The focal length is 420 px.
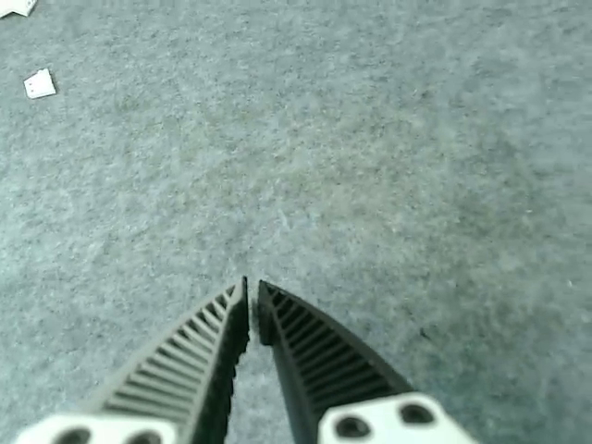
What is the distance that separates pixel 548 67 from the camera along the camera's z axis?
20.9 cm

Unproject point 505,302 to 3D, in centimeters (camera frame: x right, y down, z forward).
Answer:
(8.3, 3.2, 16.4)

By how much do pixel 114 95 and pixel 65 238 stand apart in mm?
101

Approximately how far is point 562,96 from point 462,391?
0.479 feet

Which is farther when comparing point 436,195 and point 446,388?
point 436,195

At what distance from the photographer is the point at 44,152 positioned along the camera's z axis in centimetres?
26.3

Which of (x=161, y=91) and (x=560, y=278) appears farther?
(x=161, y=91)

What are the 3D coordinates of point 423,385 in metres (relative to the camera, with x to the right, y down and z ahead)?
(0.049, 0.061, 0.158)

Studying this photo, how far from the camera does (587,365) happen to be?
0.488ft

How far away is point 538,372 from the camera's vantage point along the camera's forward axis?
0.151m

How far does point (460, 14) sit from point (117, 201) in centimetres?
21.9

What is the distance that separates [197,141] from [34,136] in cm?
11.8

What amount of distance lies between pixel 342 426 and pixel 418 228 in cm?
12.8

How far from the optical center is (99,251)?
21.9 centimetres

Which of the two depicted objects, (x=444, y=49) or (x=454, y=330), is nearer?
(x=454, y=330)

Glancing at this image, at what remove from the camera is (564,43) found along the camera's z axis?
0.213 metres

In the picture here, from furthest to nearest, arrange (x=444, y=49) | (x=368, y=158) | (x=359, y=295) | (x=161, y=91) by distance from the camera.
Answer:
(x=161, y=91) → (x=444, y=49) → (x=368, y=158) → (x=359, y=295)

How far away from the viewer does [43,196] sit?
246 mm

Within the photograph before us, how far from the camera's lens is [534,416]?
0.146 metres

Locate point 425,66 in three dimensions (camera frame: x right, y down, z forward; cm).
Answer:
(7.1, -8.4, 22.6)

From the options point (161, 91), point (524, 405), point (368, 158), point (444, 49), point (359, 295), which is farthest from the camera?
point (161, 91)

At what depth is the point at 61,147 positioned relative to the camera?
26.1cm

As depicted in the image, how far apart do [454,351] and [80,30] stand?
1.089ft
